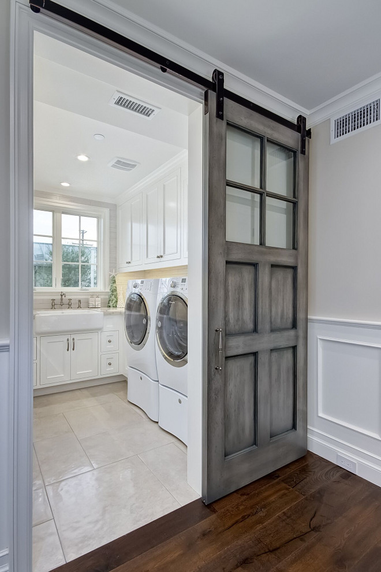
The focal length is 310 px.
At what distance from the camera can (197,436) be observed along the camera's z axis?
183 cm

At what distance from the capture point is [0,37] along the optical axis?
1.23 meters

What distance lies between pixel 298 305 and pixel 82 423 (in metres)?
2.15

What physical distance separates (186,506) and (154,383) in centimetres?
117

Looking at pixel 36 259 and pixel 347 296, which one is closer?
pixel 347 296

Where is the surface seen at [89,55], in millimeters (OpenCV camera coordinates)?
(-472, -1075, 1459)

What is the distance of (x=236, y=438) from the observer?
1911 millimetres

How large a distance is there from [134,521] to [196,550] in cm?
37

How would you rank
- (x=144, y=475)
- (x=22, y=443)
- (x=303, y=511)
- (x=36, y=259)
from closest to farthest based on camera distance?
(x=22, y=443)
(x=303, y=511)
(x=144, y=475)
(x=36, y=259)

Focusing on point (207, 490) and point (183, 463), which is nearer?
point (207, 490)

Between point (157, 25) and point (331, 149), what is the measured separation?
1391 mm

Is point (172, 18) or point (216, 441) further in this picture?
point (216, 441)

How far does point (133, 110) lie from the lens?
2.01 m

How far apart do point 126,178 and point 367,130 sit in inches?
98.6

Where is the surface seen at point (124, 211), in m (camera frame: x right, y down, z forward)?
(-0.90, -1.02, 4.27)

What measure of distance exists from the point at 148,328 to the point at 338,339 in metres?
1.58

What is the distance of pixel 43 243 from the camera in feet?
13.3

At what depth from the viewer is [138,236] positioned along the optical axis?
12.6 feet

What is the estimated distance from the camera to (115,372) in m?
4.01

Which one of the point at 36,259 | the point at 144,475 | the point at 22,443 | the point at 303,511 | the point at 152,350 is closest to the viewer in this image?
the point at 22,443

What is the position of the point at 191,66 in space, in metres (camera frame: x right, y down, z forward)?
(0.00, -1.21, 1.73)

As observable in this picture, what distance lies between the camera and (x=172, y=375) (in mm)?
2549

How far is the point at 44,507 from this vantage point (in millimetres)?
1737
